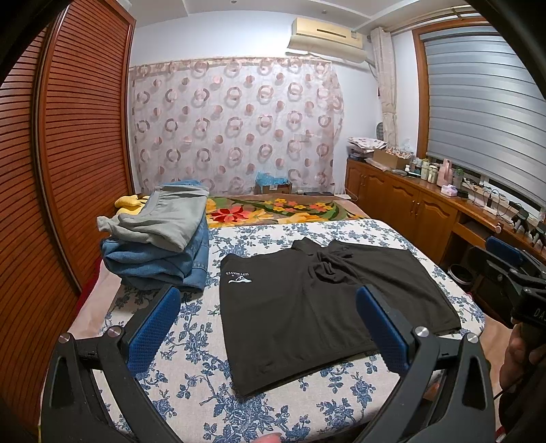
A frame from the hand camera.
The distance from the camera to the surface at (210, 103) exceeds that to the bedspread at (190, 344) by 1.5 metres.
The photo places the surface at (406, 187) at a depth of 1.4 metres.
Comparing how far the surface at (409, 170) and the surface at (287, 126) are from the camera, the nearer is the surface at (409, 170).
